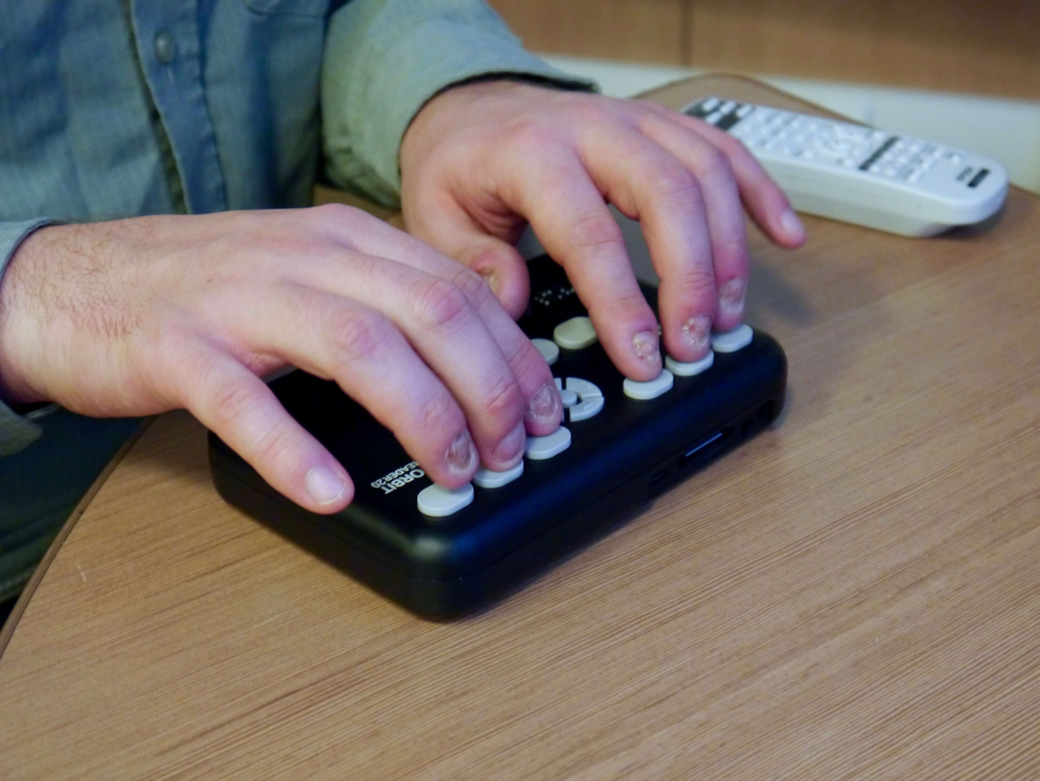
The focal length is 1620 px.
Distance from camera to the black plastic casing @ (522, 505): does it exceed 900 mm?
(a) Yes
(b) No
(b)

camera to the white remote control @ (861, 169) distance pls
(a) 1656 mm
(b) 417 mm
(c) 1046 mm
(d) 660 mm
(d)

From the camera's point of view, is the surface at (604, 524) or the surface at (476, 160) farther away?
(a) the surface at (476, 160)
(b) the surface at (604, 524)
(a)

What's the depth of the surface at (100, 150) in this frame?
(a) 158 mm
(b) 629 mm
(c) 79 mm
(d) 315 mm
(b)

What's the length of the vector from the surface at (100, 150) to the black plastic casing @ (522, 505)?
(a) 377 mm
(b) 177 mm
(c) 258 mm
(c)

I want to know how far the white remote control @ (861, 169) is from the surface at (476, 160).
(a) 172 mm
(b) 92 mm
(a)

